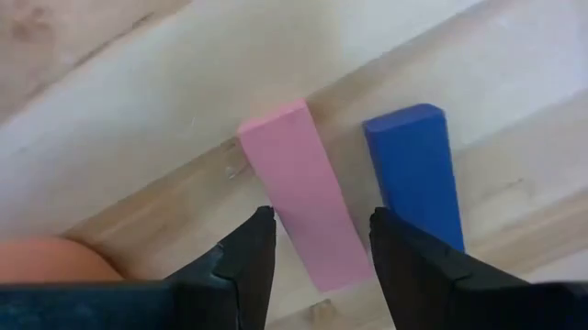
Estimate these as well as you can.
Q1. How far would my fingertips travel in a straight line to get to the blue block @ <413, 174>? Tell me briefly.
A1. The blue block @ <413, 174> is located 1.4 in from the end effector's fingertips.

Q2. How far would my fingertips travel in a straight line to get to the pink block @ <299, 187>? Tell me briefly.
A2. The pink block @ <299, 187> is located 0.6 in from the end effector's fingertips.

